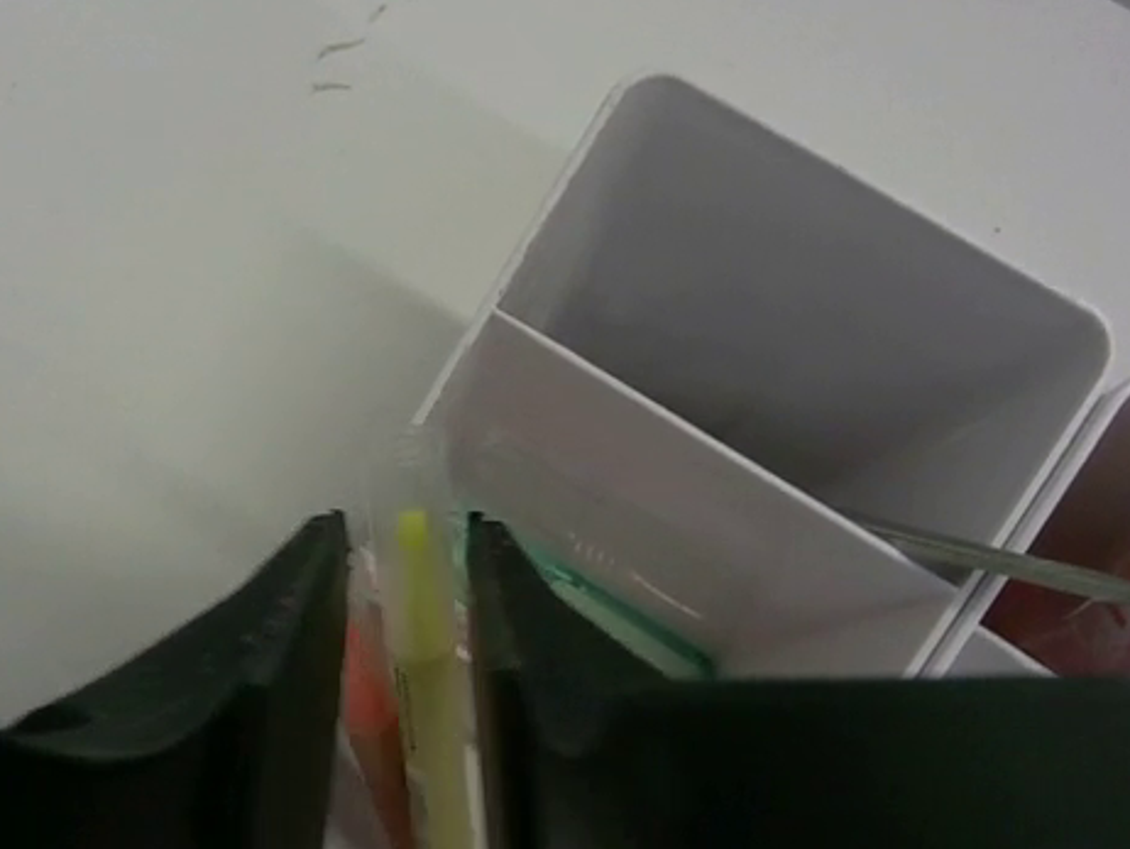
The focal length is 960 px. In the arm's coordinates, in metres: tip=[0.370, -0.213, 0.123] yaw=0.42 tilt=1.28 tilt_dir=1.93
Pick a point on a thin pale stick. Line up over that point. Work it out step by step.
Thin pale stick: at (1001, 556)
Going straight down, the gripper lands at: (345, 664)
Offset right in the picture ~ 0.094 m
Offset up in the picture ~ -0.003 m
Picture right, in the arm's axes = (cos(yaw), sin(yaw)) = (cos(0.42), sin(0.42)) = (0.913, 0.408)
Picture up, in the arm's axes = (-sin(yaw), cos(yaw)) = (-0.408, 0.913)
Move = offset right * picture right + offset up * picture up = 0.094 * (0.913, 0.408) + (-0.003) * (-0.408, 0.913) = (0.087, 0.036) m
Target = tip + move = (0.370, -0.213) + (0.087, 0.036) = (0.457, -0.177) m
Length of the move = sqrt(0.087**2 + 0.036**2) = 0.094 m
Lined up before moving (within 0.02 m)? 0.094 >= 0.02, so no
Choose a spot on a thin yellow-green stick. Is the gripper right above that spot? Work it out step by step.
Thin yellow-green stick: at (429, 678)
Going straight down, the gripper lands at: (345, 664)
Offset right in the picture ~ 0.006 m
Offset up in the picture ~ -0.018 m
Picture right, in the arm's axes = (cos(yaw), sin(yaw)) = (cos(0.42), sin(0.42)) = (0.913, 0.408)
Picture up, in the arm's axes = (-sin(yaw), cos(yaw)) = (-0.408, 0.913)
Move = offset right * picture right + offset up * picture up = 0.006 * (0.913, 0.408) + (-0.018) * (-0.408, 0.913) = (0.013, -0.014) m
Target = tip + move = (0.370, -0.213) + (0.013, -0.014) = (0.383, -0.227) m
Length of the move = sqrt(0.013**2 + (-0.014)**2) = 0.019 m
Lined up (within 0.02 m)? 0.019 < 0.02, so yes
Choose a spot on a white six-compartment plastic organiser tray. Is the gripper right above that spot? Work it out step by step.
White six-compartment plastic organiser tray: at (769, 338)
Going straight down, the gripper lands at: (345, 664)
Offset right in the picture ~ 0.082 m
Offset up in the picture ~ 0.055 m
Picture right, in the arm's axes = (cos(yaw), sin(yaw)) = (cos(0.42), sin(0.42)) = (0.913, 0.408)
Picture up, in the arm's axes = (-sin(yaw), cos(yaw)) = (-0.408, 0.913)
Move = offset right * picture right + offset up * picture up = 0.082 * (0.913, 0.408) + 0.055 * (-0.408, 0.913) = (0.052, 0.084) m
Target = tip + move = (0.370, -0.213) + (0.052, 0.084) = (0.422, -0.129) m
Length of the move = sqrt(0.052**2 + 0.084**2) = 0.099 m
Lined up (within 0.02 m)? 0.099 >= 0.02, so no
